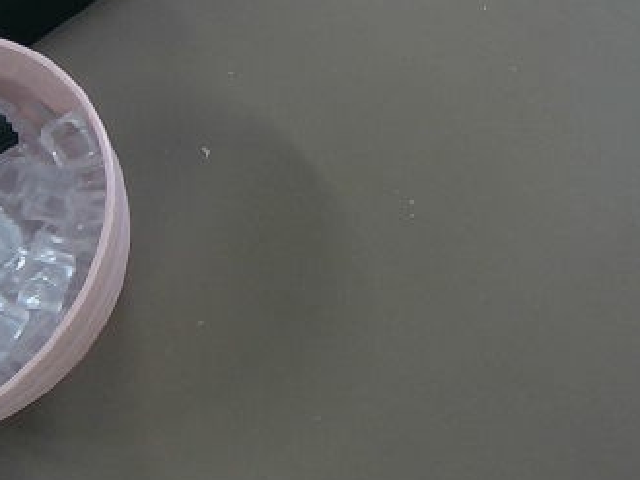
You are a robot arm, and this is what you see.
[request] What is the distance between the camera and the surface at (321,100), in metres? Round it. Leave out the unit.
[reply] 0.52
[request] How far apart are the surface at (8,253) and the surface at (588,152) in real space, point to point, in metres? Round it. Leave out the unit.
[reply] 0.30
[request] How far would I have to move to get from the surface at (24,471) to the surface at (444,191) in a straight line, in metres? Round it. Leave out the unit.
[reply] 0.26
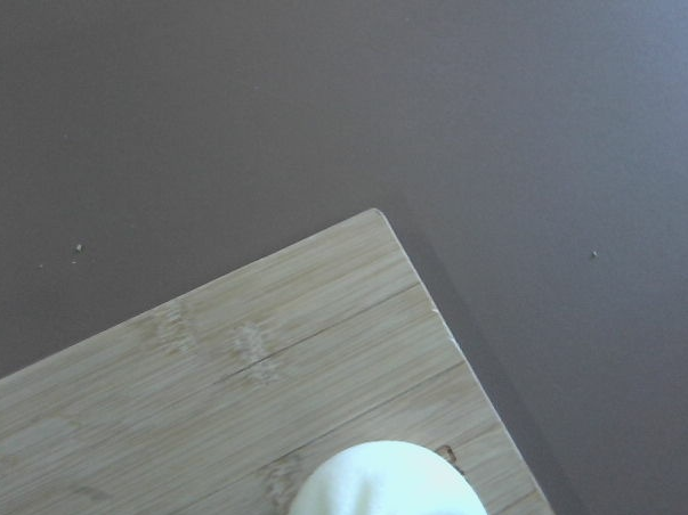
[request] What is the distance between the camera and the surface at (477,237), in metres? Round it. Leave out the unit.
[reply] 0.21
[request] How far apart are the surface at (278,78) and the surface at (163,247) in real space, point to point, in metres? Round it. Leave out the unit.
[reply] 0.09
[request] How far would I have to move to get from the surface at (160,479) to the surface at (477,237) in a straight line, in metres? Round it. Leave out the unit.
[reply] 0.14
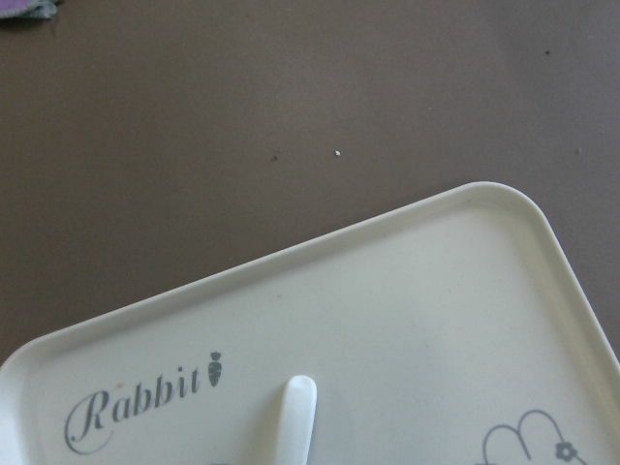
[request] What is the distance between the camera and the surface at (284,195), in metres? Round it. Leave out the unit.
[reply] 0.26
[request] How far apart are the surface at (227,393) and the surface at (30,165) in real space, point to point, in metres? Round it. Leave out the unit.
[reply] 0.18
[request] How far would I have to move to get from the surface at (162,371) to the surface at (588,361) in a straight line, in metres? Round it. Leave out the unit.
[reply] 0.23
